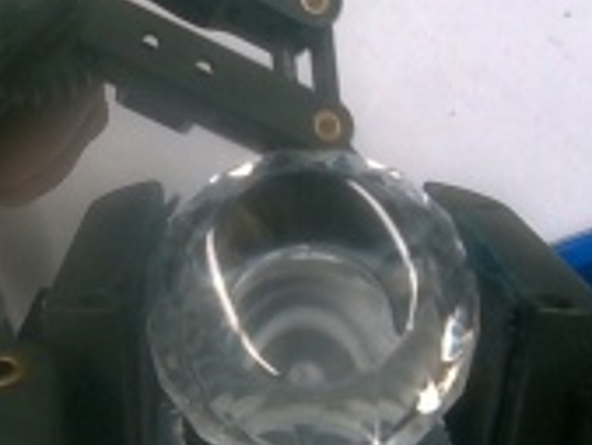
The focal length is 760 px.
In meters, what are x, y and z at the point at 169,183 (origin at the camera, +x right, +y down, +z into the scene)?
(-0.044, -0.013, 0.262)

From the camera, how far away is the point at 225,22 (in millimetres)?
137

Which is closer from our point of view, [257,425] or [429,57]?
[257,425]

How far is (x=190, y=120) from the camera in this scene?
0.468ft

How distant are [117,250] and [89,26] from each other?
0.181 feet

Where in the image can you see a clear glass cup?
[313, 310]

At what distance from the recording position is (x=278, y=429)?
0.08 metres

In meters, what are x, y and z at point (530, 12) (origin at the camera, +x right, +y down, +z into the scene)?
(0.092, -0.083, 0.309)

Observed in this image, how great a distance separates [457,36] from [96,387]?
259 millimetres

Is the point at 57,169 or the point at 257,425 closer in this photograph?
the point at 257,425

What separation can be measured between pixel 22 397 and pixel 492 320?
48mm

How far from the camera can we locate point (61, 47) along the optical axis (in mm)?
124

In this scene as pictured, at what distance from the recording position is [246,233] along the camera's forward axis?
0.09 meters

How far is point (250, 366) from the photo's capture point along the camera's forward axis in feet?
0.26

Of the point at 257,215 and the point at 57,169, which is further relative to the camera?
the point at 57,169

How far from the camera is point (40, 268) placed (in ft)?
0.79

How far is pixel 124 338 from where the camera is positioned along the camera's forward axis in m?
0.07

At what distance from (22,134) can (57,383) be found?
0.10 meters
